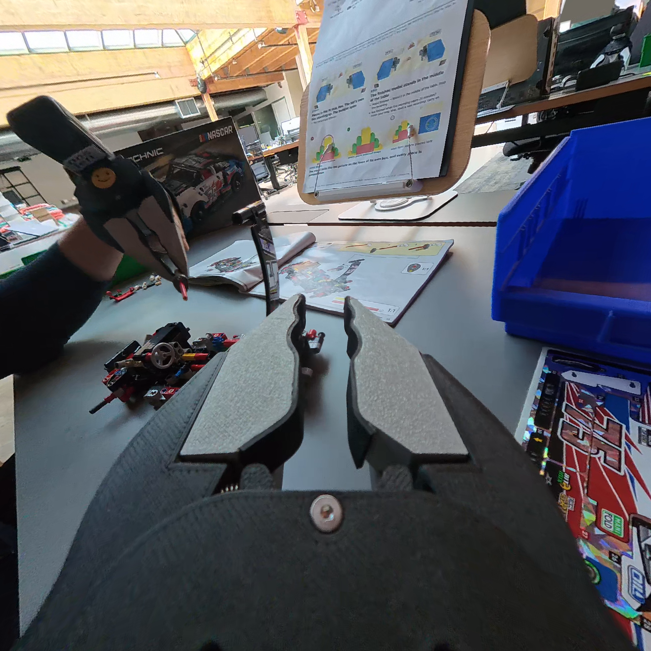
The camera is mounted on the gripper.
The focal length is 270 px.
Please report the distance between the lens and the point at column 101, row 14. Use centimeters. 380.3 cm
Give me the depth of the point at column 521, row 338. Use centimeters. 22.4 cm
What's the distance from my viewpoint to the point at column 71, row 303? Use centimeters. 39.5 cm
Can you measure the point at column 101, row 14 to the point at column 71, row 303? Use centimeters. 613.9 cm
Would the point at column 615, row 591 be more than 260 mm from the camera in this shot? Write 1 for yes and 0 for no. 0
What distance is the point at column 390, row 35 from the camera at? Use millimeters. 441 mm
